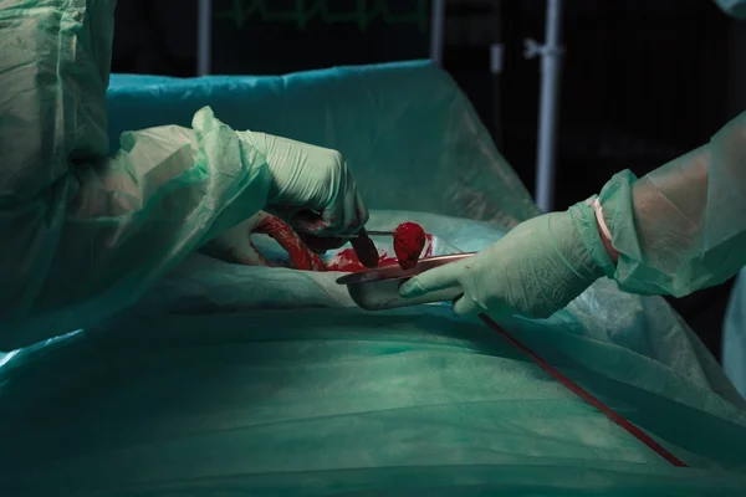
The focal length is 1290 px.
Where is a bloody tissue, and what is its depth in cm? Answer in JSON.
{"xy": [408, 244], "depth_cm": 123.5}
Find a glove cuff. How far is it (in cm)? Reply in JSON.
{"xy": [592, 235], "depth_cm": 116.2}
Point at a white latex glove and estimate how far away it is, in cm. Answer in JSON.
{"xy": [311, 186], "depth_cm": 120.0}
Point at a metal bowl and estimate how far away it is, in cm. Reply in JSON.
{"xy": [391, 282], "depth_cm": 124.1}
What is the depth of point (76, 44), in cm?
108.3
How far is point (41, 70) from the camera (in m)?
1.05
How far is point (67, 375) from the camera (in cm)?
115.6
